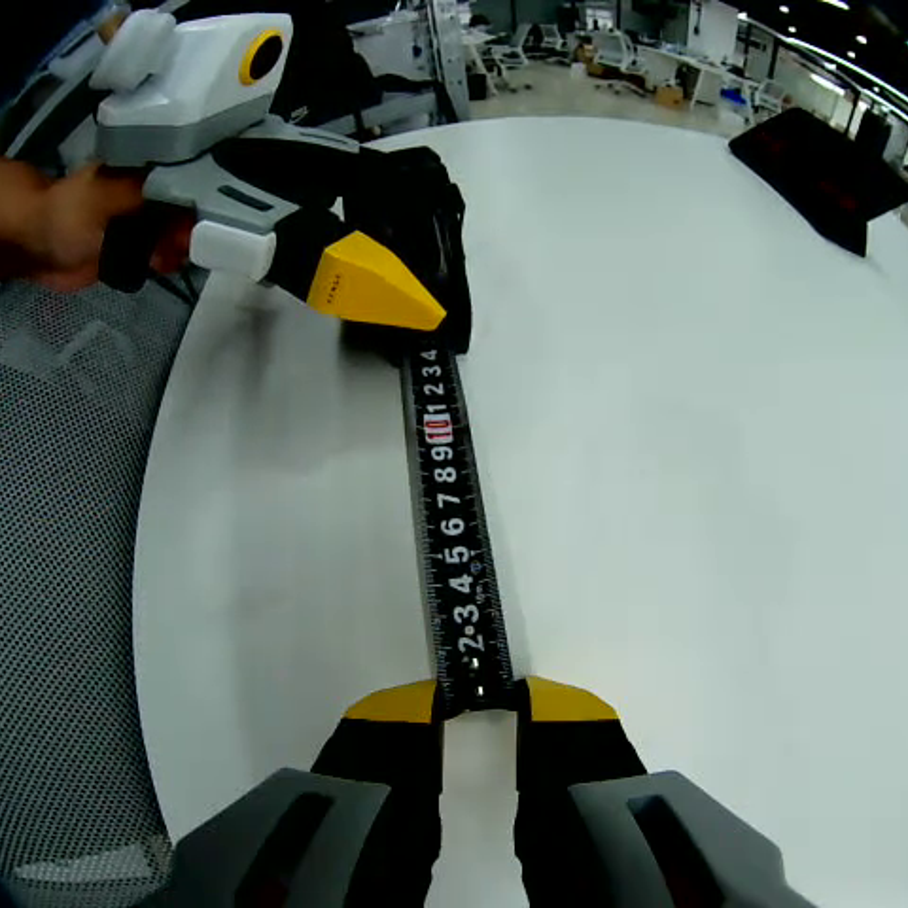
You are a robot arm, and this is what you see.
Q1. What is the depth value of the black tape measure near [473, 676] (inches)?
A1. 4.1 inches or so.

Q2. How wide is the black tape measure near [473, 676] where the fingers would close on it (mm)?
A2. About 21 millimetres across.

